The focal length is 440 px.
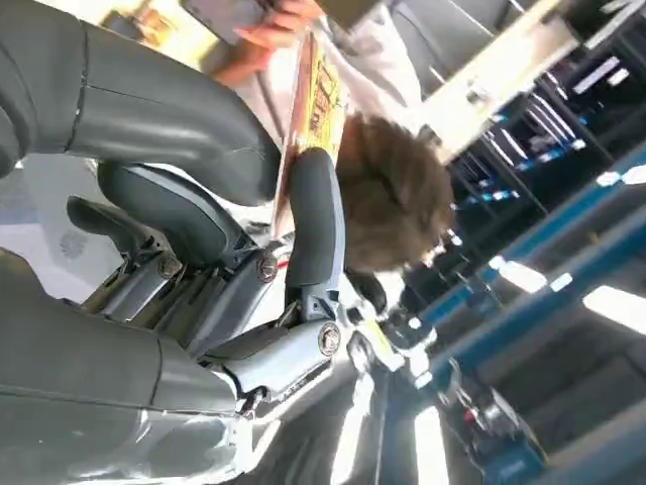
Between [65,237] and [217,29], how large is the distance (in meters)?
1.101

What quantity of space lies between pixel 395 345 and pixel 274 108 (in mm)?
1695

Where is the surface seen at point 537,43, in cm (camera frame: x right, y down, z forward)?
(121.2, -112.7, 254.0)

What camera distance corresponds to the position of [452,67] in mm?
2567

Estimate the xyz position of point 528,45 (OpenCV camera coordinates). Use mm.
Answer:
(1166, -1120, 2549)

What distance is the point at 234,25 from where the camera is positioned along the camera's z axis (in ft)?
2.009

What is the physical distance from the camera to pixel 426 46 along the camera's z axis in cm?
259.4

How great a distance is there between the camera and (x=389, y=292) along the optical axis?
79.96 inches

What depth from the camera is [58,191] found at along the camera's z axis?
140.9cm

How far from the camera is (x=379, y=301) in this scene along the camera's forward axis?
2017 mm

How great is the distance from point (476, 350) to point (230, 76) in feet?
11.957

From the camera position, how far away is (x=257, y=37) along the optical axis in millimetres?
648

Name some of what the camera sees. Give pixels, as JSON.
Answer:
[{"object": "card", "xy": [314, 101]}]

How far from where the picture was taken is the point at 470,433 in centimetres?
223.0
